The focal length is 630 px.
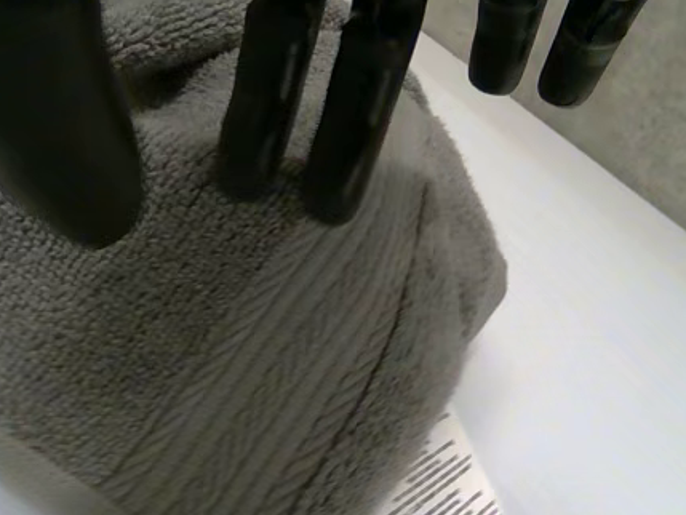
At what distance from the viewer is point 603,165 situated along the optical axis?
2.325 ft

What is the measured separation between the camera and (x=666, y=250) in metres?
0.590

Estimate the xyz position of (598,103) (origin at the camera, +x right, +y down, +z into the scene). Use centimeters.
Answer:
(27.5, -16.6, 70.5)

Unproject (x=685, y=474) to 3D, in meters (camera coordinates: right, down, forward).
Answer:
(0.200, 0.127, 0.376)

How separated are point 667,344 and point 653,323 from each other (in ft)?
0.062

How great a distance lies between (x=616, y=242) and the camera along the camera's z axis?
0.549 meters

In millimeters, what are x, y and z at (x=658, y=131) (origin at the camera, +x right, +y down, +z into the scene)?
(324, -129, 674)

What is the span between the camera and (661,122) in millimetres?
671

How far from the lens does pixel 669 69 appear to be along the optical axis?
2.168 feet

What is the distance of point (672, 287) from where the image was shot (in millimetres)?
532

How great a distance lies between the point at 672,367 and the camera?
44.6 centimetres

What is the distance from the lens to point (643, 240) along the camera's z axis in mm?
581

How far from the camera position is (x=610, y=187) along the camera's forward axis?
66.1cm
